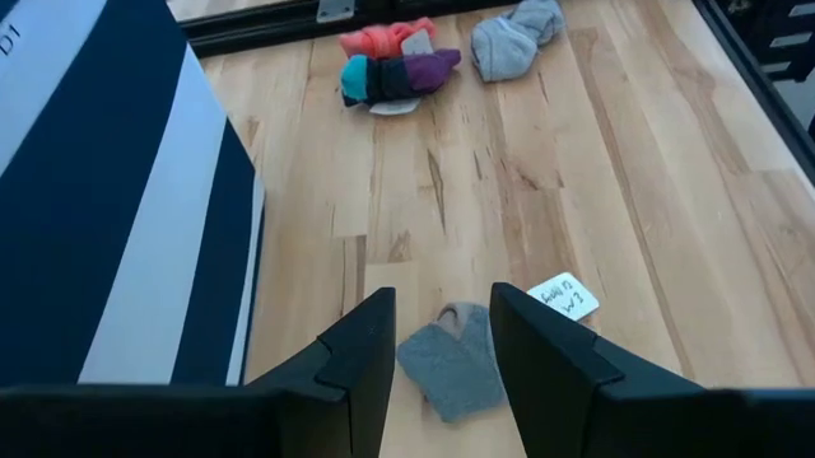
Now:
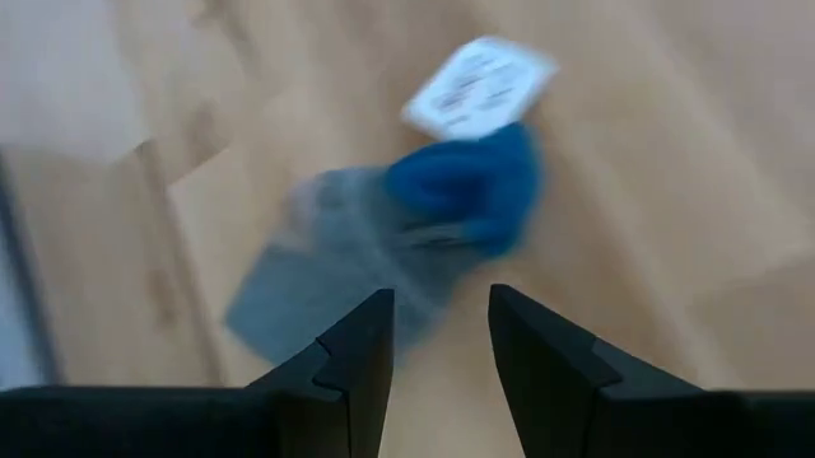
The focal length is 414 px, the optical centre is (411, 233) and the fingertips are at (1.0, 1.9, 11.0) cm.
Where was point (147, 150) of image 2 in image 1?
[363, 240]
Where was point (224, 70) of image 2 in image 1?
[426, 221]
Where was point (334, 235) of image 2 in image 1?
[475, 336]
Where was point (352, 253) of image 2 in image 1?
[483, 349]
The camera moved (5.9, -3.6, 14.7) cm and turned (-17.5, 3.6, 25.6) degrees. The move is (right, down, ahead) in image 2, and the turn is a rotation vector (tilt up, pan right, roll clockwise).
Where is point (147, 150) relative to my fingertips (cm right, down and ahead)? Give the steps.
In image 1: (363, 240)
Lens distortion: small
Corrected for the turn = (363, 240) rotated by (17.5, -3.6, -25.6) degrees = (314, 141)
Shift in x = 314 - 147 = 167 px
Pixels from centre = 314 - 411 = -97 px
Depth = (focal length * move right - pixels from centre * move ahead) / shift = (414 * 5.9 - (-97) * 14.7) / 167 = (2442.6 - (-1425.9)) / 167 = 3868.5 / 167 = 23.2 cm
Right of the camera: about -15.0 cm
Down from the camera: about -4.7 cm
Offset = (right, down, depth) - fingertips = (-15.0, -4.7, 23.2) - (1.0, 1.9, 11.0) = (-16.0, -6.6, 12.2) cm
Between the fingers? no
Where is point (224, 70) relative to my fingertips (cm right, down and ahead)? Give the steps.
In image 1: (426, 221)
Lens distortion: small
Corrected for the turn = (426, 221) rotated by (17.5, -3.6, -25.6) degrees = (365, 94)
Shift in x = 365 - 224 = 141 px
Pixels from centre = 365 - 411 = -46 px
Depth = (focal length * move right - pixels from centre * move ahead) / shift = (414 * 5.9 - (-46) * 14.7) / 141 = (2442.6 - (-676.2)) / 141 = 3118.8 / 141 = 22.1 cm
Right of the camera: about -10.1 cm
Down from the camera: about -8.8 cm
Offset = (right, down, depth) - fingertips = (-10.1, -8.8, 22.1) - (1.0, 1.9, 11.0) = (-11.1, -10.7, 11.1) cm
Between the fingers? no
